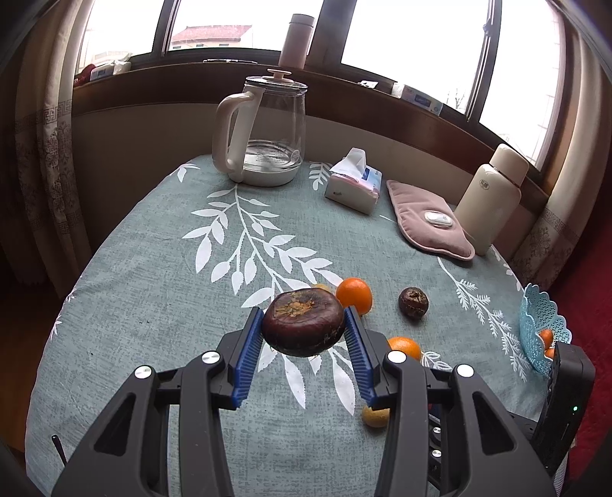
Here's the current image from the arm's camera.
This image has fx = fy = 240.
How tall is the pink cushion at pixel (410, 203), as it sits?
44 mm
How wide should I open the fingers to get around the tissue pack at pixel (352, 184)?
95 mm
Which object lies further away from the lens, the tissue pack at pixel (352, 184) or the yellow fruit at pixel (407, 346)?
the tissue pack
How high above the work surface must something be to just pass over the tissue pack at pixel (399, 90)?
252 mm
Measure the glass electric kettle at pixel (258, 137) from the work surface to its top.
174 mm
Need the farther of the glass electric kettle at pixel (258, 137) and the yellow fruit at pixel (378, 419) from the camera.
the glass electric kettle
